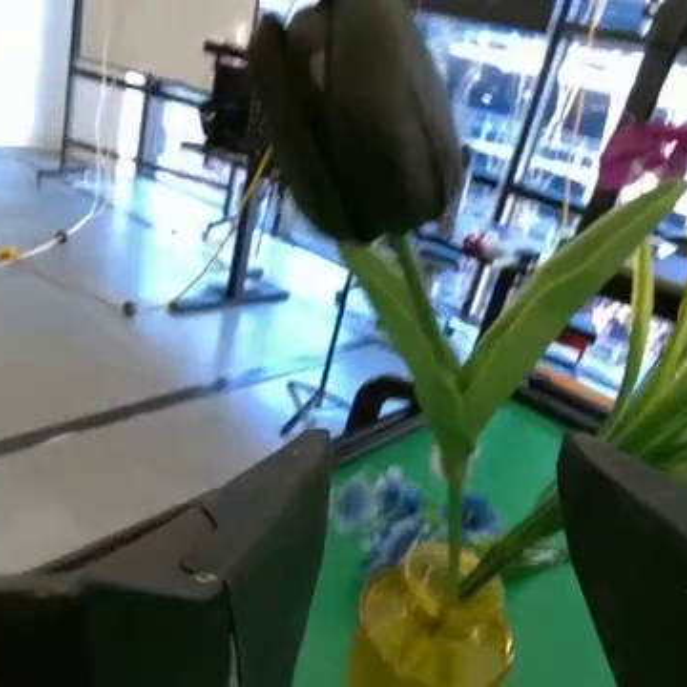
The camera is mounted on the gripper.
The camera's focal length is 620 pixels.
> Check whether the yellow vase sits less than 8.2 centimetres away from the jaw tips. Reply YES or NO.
NO
